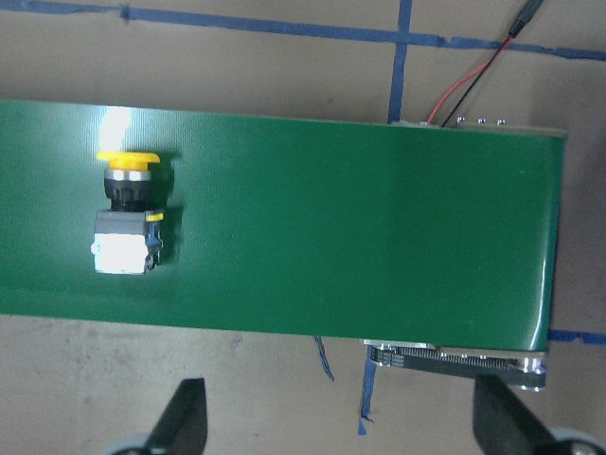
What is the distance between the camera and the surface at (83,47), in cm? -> Around 37.4 cm.
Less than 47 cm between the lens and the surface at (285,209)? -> Yep.
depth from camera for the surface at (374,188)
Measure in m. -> Around 0.311 m.
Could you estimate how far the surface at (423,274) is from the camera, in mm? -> Around 313 mm.
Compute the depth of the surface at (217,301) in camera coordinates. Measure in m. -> Around 0.313 m.
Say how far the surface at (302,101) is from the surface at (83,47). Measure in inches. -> Around 7.6 in.
